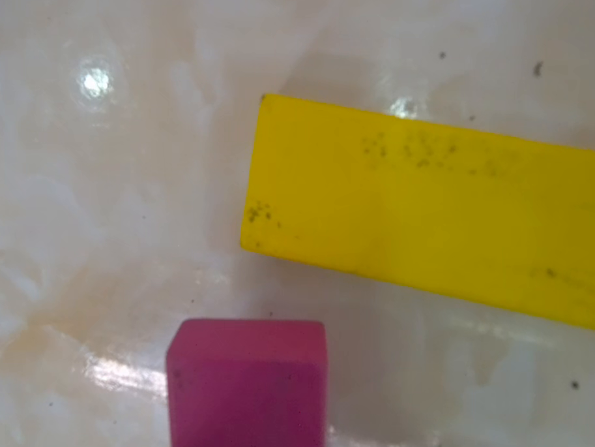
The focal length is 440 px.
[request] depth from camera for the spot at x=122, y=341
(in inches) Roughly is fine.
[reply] 5 inches
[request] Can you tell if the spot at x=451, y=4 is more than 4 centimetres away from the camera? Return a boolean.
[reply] true
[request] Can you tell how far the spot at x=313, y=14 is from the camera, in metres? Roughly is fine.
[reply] 0.10 metres
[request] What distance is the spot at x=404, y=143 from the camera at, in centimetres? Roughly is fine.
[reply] 9 centimetres
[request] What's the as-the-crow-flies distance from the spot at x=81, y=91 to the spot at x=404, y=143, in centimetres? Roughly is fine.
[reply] 8 centimetres
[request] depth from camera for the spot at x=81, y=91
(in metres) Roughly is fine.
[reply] 0.11 metres
